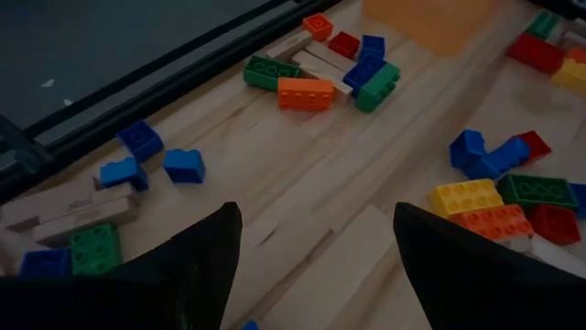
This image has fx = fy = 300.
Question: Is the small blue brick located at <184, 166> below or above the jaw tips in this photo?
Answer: above

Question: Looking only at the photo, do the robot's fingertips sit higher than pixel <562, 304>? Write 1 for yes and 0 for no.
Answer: 1

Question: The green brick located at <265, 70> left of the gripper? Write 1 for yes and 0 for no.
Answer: 1

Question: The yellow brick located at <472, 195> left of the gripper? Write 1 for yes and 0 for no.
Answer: 0

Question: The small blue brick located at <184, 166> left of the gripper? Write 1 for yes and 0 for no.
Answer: 1

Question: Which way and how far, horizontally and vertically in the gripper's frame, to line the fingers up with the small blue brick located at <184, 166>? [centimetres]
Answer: left: 11.6 centimetres and down: 3.9 centimetres

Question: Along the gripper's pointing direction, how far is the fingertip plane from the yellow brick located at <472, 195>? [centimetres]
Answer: 17.8 centimetres

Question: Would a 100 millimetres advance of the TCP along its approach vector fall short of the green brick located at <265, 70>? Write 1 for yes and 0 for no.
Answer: 1

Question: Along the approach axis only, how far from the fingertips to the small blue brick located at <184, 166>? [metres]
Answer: 0.168 metres

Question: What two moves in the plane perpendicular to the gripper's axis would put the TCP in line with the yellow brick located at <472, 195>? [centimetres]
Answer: right: 17.1 centimetres and down: 7.4 centimetres

